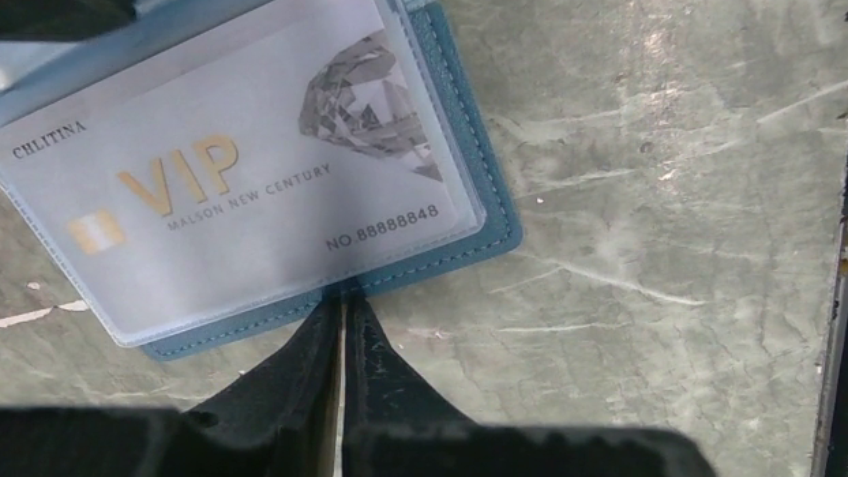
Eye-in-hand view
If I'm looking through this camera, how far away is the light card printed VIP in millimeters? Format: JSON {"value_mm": 121}
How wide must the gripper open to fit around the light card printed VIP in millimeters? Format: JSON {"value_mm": 57}
